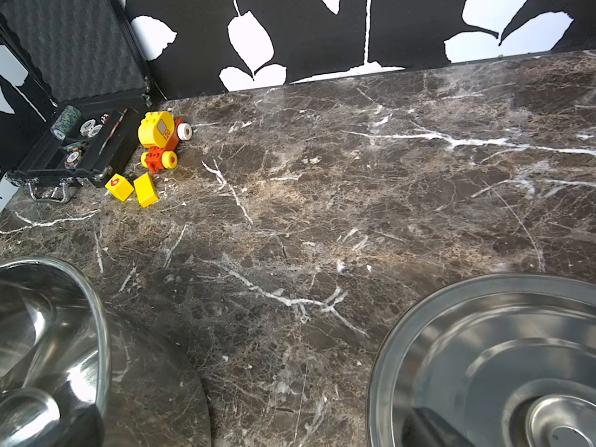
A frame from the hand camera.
The segment joining the surface at (x=25, y=343) and the surface at (x=9, y=280) has a length of 6.8 cm.
The distance from the camera to the surface at (x=482, y=19) is 47.1 cm.
The camera sees the surface at (x=439, y=279) at a depth of 33.2 cm.
From the viewpoint of this photo, the surface at (x=324, y=68) is 54.6 cm away.
The additional distance from the camera to the surface at (x=7, y=56), beyond the surface at (x=31, y=379), is 35.0 cm.
